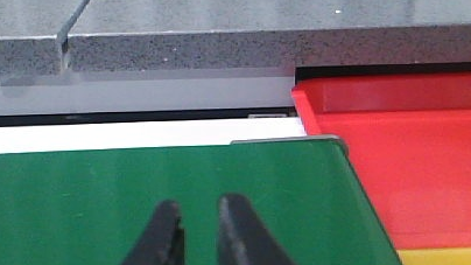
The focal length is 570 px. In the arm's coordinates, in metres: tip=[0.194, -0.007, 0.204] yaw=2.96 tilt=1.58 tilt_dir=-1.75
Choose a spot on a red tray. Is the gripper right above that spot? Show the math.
Red tray: pixel (463, 157)
Where the gripper would land: (207, 240)
Error right in the picture ≈ 0.196 m
Error up in the picture ≈ 0.326 m
Picture right, in the arm's axes = (cos(yaw), sin(yaw)) = (cos(2.96), sin(2.96)) = (-0.984, 0.181)
Picture up, in the arm's axes = (-sin(yaw), cos(yaw)) = (-0.181, -0.984)
Move = error right * picture right + error up * picture up = 0.196 * (-0.984, 0.181) + 0.326 * (-0.181, -0.984) = (-0.252, -0.285) m
New position = tip + move = (0.194, -0.007) + (-0.252, -0.285) = (-0.058, -0.292) m
Distance to move = sqrt((-0.252)^2 + (-0.285)^2) = 0.380 m
Lined up (within 0.02 m)? 0.380 >= 0.02, so no
